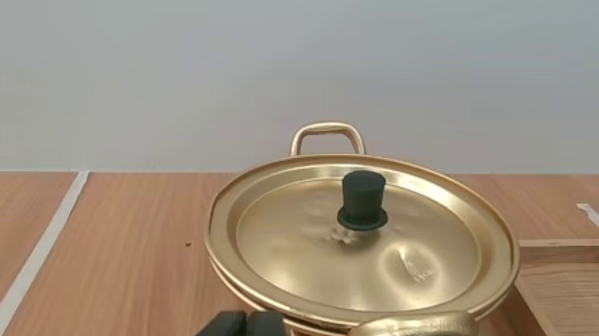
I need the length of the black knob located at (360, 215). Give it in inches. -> It measures roughly 1.2 inches.
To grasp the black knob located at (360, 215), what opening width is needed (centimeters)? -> 2.0 centimeters
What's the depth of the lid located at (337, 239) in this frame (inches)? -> It's 10.6 inches away.
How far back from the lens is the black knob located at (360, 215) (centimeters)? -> Approximately 27.8 centimeters.
